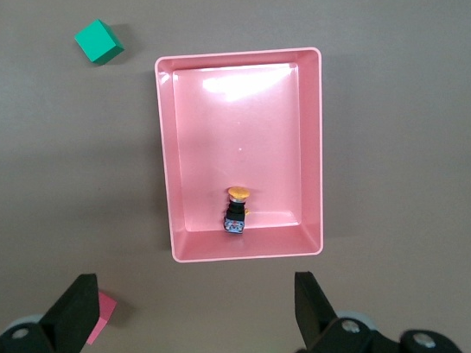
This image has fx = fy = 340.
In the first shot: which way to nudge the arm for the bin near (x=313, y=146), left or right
Right.
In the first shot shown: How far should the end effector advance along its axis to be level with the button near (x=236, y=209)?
16.8 in.
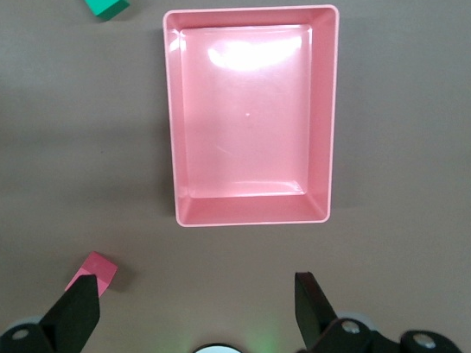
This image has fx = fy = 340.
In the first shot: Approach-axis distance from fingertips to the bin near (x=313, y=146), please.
14.8 in.
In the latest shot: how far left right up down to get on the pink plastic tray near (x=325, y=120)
Right: 7.0 in, up: 2.9 in.
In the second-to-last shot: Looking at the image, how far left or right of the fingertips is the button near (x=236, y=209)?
Right: 1.8 in.
